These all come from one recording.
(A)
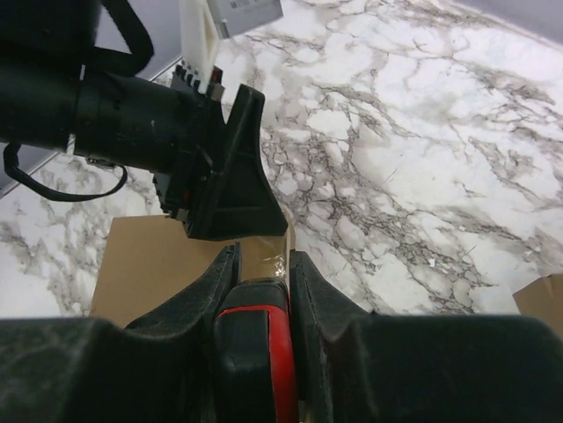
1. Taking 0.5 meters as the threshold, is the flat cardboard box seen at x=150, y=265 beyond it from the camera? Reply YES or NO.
NO
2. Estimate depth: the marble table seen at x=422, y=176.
0.371 meters
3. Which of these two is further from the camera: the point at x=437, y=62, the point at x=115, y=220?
the point at x=437, y=62
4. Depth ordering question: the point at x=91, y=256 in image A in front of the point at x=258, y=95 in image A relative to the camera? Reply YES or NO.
NO
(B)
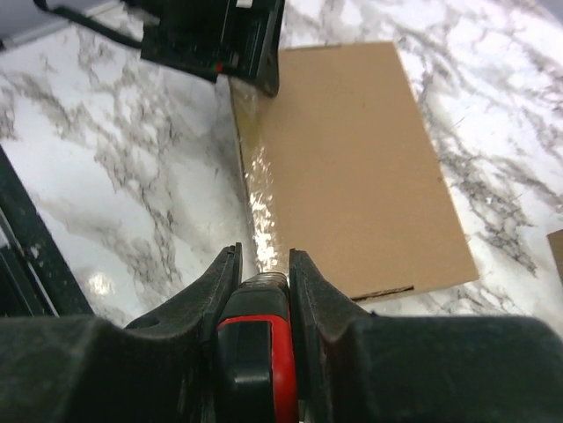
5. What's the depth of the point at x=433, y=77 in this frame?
0.442 meters
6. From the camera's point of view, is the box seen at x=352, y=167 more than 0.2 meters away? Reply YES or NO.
YES
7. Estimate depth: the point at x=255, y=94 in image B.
0.330 meters
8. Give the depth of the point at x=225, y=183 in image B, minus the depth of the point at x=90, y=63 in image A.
0.187 meters
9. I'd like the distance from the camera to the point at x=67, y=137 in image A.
0.183 meters
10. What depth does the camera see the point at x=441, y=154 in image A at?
0.377 meters
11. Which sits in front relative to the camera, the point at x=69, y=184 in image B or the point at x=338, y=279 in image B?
the point at x=338, y=279 in image B
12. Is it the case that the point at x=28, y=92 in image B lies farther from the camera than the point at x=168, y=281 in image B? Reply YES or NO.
YES
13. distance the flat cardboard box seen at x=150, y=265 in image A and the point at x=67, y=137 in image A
0.162 meters
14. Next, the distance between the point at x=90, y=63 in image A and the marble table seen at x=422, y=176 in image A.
0.319 meters
